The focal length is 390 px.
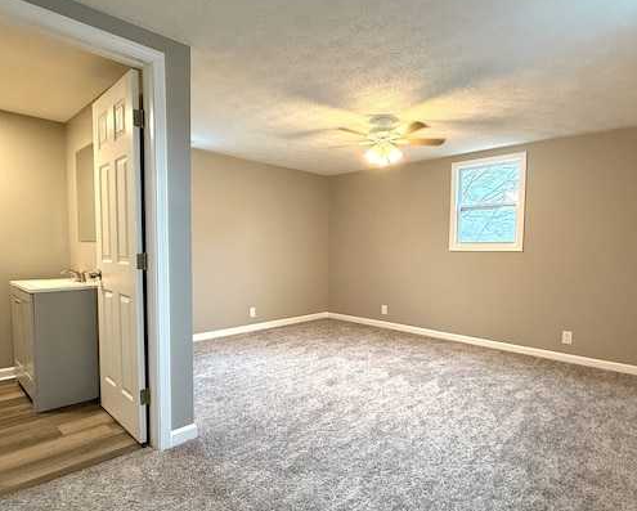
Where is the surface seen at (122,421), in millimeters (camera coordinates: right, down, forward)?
(-1310, 1119, 2571)

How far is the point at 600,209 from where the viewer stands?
3883mm

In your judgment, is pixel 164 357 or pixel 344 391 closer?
pixel 164 357

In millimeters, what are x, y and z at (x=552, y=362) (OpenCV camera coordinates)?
(2542, 1164, 4063)

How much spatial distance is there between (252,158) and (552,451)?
468 cm

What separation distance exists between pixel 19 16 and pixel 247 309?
163 inches

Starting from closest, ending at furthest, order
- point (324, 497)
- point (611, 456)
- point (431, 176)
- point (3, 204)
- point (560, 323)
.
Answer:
point (324, 497) < point (611, 456) < point (3, 204) < point (560, 323) < point (431, 176)

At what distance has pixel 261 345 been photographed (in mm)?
4728

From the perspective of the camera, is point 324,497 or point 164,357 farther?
point 164,357

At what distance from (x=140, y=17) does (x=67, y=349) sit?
231cm

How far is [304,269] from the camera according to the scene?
20.6ft

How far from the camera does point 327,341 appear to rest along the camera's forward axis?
16.2ft

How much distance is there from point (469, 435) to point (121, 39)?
3.11 meters

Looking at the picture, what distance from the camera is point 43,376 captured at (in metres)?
2.81

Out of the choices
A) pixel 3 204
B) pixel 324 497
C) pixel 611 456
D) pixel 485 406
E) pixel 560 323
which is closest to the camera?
pixel 324 497

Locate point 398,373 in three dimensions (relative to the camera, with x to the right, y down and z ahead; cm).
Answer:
(78, 116, 368)

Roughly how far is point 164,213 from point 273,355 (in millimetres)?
2470

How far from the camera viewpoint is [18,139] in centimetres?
353

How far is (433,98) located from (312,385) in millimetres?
2596

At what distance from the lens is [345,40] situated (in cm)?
227

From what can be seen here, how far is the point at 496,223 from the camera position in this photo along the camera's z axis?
4.66 meters

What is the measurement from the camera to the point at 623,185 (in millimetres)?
3753
